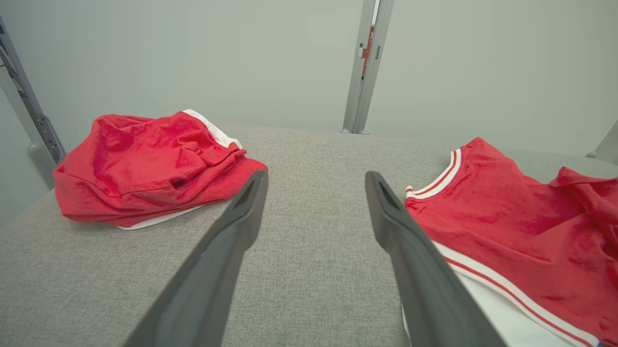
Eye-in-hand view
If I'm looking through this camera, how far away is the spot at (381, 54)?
approx. 659 mm
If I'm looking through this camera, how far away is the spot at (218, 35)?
approx. 622 mm
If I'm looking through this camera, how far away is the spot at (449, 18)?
approx. 610 mm
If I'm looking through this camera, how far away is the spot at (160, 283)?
approx. 183 mm
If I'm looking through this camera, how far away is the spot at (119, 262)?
approx. 194 mm
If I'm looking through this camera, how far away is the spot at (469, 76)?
approx. 692 mm
